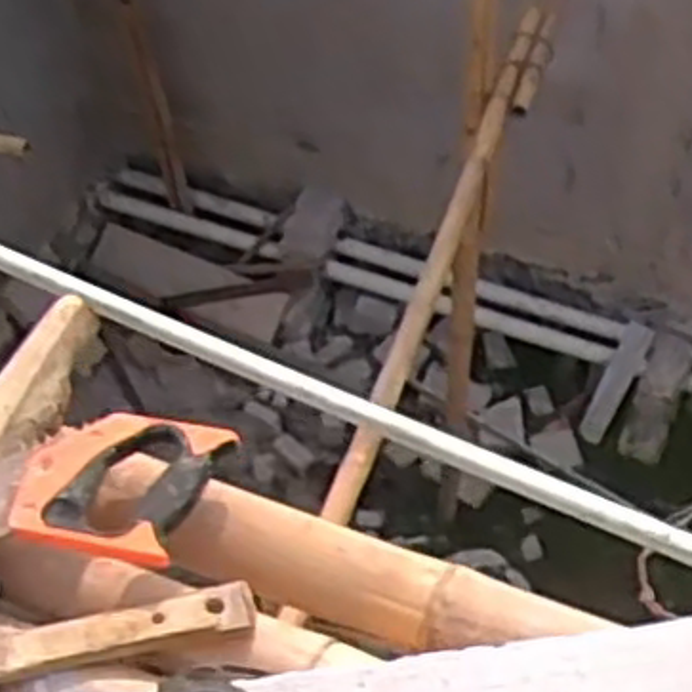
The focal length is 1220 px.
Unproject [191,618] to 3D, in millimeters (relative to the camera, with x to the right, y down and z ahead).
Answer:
(-110, 194, 863)

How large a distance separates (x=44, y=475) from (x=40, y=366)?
0.117 metres

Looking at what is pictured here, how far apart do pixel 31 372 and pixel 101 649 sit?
0.247 m

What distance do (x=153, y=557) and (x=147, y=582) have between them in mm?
52

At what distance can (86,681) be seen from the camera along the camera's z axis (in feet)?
2.774

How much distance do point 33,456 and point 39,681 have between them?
166mm

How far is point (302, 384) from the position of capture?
111.3 centimetres

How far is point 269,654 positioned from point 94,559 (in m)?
0.151

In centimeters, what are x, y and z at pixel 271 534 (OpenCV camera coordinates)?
(-5.7, 14.5, 93.2)

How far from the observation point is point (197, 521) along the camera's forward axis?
3.035ft

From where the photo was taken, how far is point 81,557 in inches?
35.42

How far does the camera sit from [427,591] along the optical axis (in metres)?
0.889

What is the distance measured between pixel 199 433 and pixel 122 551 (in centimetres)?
10.2

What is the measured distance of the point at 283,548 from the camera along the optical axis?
928 millimetres

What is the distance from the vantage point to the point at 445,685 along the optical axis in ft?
2.505

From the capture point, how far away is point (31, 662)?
0.842 metres

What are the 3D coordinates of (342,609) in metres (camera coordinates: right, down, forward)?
(-0.003, 0.198, 0.917)

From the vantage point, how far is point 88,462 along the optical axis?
0.913 m
